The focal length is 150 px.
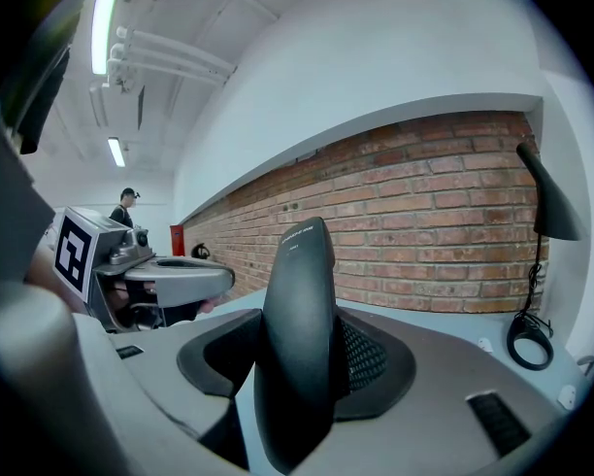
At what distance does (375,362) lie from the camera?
2.11 inches

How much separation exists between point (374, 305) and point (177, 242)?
239.6 centimetres

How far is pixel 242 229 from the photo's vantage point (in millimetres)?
1108

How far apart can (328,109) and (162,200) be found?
509.2 cm

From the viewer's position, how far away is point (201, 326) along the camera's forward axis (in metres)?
0.065

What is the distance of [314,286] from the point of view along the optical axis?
95 millimetres

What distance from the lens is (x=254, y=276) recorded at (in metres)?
1.045

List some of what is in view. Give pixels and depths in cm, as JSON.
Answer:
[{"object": "black handset", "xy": [301, 278], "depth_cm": 10.0}]

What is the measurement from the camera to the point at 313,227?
12.2 centimetres

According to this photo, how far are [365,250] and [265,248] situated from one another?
0.612m

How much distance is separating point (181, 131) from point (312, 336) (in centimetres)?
369.8

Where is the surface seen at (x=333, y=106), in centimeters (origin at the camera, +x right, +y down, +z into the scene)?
(13.0, -47.1, 40.8)

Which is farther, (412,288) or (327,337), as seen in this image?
(412,288)

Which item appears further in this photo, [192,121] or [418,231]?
[192,121]

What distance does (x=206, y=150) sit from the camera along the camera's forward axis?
51.38 inches

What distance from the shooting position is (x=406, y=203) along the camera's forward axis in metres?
0.426

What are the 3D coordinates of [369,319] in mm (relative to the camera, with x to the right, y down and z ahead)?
(44, 50, 78)
